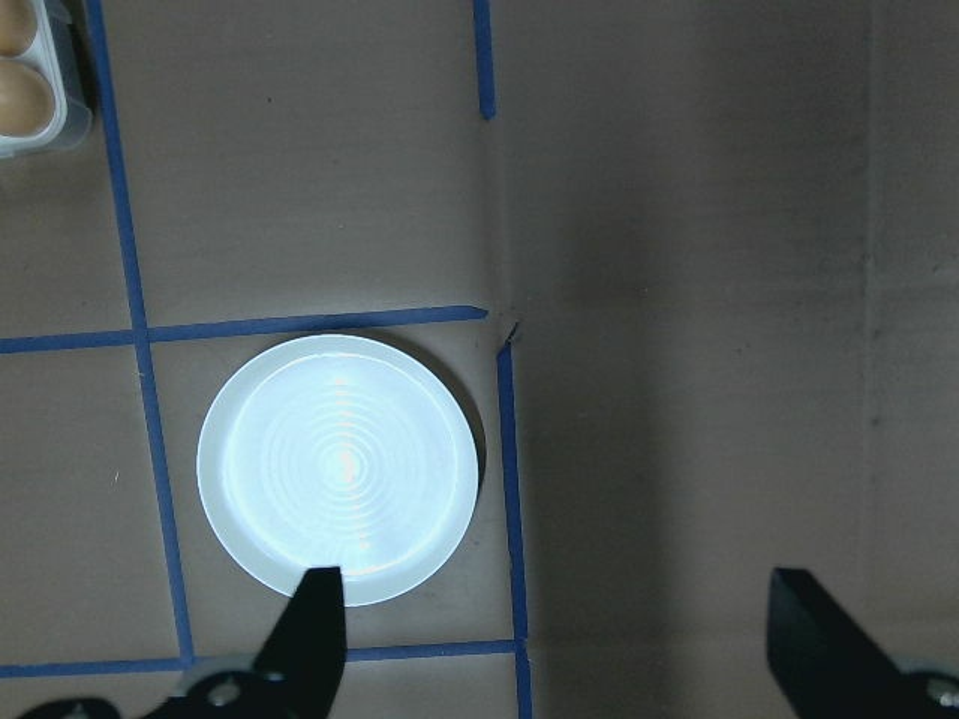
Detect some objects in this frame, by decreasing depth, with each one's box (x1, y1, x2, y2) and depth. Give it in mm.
- white plastic plate: [196, 334, 478, 607], 457 mm
- clear plastic egg tray: [0, 0, 91, 157], 400 mm
- brown egg: [0, 60, 55, 138], 391 mm

